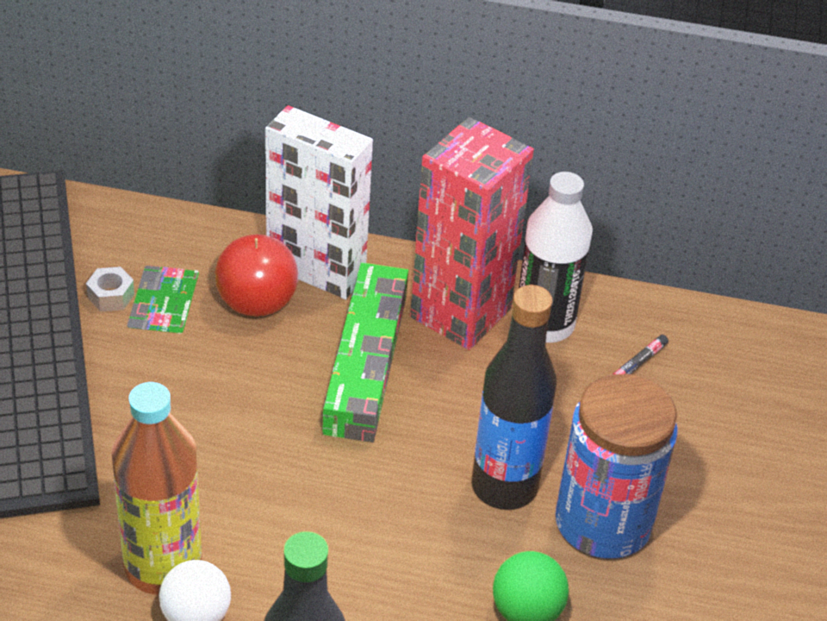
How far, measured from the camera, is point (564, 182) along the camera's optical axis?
1510 mm

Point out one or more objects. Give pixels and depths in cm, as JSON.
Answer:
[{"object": "box", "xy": [469, 231], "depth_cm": 150.2}, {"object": "jar", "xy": [616, 465], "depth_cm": 134.4}]

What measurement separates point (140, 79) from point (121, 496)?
0.82 meters

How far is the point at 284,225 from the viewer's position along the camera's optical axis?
161.4 cm

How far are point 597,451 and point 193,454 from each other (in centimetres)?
32.1

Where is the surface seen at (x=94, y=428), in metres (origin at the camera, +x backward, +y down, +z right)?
(-1.506, 0.105, -0.286)

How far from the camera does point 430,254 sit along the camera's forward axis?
61.15 inches

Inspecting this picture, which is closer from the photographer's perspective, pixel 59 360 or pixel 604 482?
pixel 604 482

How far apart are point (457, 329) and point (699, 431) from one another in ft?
0.80

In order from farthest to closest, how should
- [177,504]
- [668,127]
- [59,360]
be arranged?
[668,127]
[59,360]
[177,504]

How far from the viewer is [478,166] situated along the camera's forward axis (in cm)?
147.7

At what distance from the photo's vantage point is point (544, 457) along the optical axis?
145.4cm

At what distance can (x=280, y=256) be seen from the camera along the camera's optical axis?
5.182 feet

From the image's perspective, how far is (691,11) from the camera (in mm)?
3608

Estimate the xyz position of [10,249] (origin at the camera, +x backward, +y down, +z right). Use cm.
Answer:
(-163.7, -5.9, -39.2)

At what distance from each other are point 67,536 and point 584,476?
439mm

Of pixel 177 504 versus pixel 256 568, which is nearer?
pixel 177 504

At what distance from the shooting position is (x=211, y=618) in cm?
133.3
